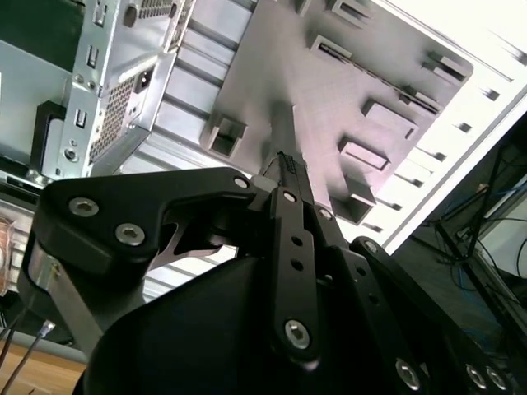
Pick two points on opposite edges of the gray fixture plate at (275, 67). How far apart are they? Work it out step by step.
True size ≈ 21.4 cm
Opposite edges: (236, 55), (421, 134)
Apparent size = √((421 − 236)² + (134 − 55)²) = 201 px
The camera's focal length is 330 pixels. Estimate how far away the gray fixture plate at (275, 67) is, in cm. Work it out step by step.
Depth = focal length × true size / apparent size = 330 × 21.4 / 201 = 35.1 cm
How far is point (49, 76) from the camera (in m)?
0.188
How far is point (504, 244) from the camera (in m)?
1.299
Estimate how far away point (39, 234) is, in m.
0.073
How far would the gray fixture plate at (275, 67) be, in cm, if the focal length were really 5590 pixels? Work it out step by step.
Depth = focal length × true size / apparent size = 5590 × 21.4 / 201 = 595.2 cm
